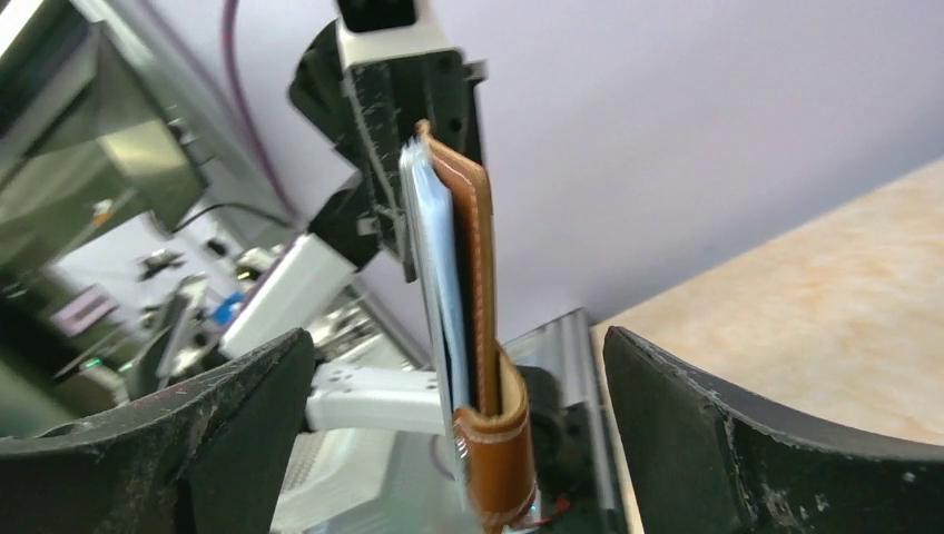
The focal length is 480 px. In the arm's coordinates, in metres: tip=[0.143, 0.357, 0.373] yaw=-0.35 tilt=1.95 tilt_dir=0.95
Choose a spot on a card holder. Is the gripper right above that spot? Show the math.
Card holder: at (490, 423)
Spot straight below the gripper: below the picture
Error right in the picture ≈ 0.012 m
Error up in the picture ≈ -0.052 m (as if seen from straight overhead; perspective puts the point's pixel above the landing spot)
Picture right, in the arm's axes = (cos(yaw), sin(yaw)) = (cos(-0.35), sin(-0.35)) = (0.939, -0.343)
Picture up, in the arm's axes = (-sin(yaw), cos(yaw)) = (0.343, 0.939)
Move = error right · picture right + error up · picture up = 0.012 · (0.939, -0.343) + (-0.052) · (0.343, 0.939) = (-0.007, -0.053) m
Goal = tip + move = (0.143, 0.357) + (-0.007, -0.053) = (0.136, 0.304) m
Distance to move = √((-0.007)² + (-0.053)²) = 0.053 m
Lined up (within 0.02 m)? 0.053 ≥ 0.02, so no
